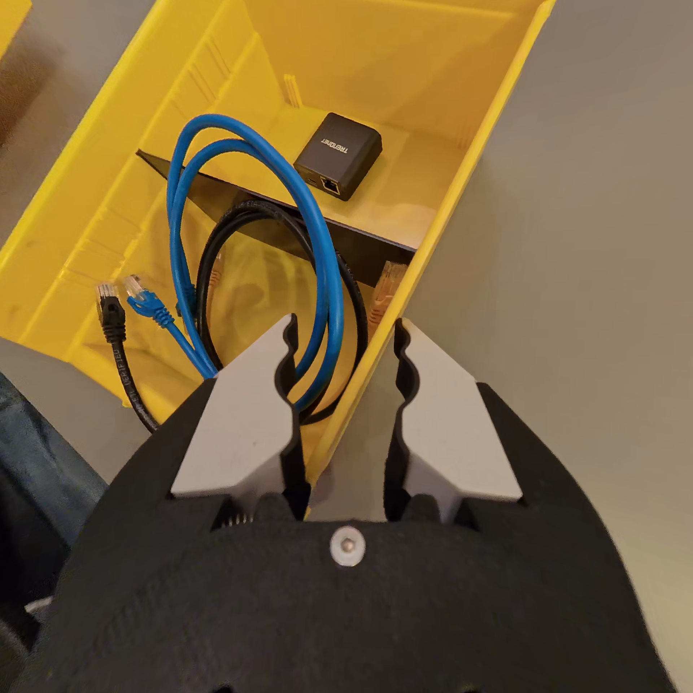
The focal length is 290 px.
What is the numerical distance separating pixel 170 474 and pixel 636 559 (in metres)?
0.233

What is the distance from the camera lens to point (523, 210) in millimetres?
209

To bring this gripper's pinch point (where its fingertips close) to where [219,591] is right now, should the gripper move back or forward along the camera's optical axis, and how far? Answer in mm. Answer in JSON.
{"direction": "back", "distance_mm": 108}

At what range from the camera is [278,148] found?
10.03 inches

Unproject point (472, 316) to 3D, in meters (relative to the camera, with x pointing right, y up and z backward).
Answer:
(0.087, 0.021, -0.202)

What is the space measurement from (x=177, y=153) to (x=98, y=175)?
56mm

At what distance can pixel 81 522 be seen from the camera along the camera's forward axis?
260mm

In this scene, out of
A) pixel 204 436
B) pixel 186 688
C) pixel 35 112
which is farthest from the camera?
pixel 35 112

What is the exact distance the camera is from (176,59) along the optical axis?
0.186 meters

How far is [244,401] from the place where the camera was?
0.273 feet

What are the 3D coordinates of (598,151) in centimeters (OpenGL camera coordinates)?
(17.8, 13.8, -20.6)

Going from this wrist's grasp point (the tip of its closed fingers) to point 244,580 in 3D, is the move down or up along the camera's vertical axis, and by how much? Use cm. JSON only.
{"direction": "down", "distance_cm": 5.2}

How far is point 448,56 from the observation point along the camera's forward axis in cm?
17.8

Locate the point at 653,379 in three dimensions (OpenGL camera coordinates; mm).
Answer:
(180, -20, -171)

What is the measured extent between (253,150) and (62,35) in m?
0.500

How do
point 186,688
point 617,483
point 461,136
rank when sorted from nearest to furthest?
point 186,688
point 617,483
point 461,136

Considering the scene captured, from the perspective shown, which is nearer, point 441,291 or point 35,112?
point 441,291

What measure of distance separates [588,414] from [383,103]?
0.261 meters

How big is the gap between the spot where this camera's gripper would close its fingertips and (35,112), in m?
0.507

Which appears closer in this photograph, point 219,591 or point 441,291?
point 219,591

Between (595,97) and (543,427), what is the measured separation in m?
0.242

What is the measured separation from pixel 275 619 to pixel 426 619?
0.071 ft

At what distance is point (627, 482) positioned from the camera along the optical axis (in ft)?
0.537

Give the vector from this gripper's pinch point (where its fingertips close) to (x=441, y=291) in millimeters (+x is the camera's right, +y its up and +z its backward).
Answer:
(69, 25, -58)

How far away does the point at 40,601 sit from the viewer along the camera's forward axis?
231 millimetres

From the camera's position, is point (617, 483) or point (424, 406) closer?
point (424, 406)

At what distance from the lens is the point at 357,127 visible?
223 millimetres
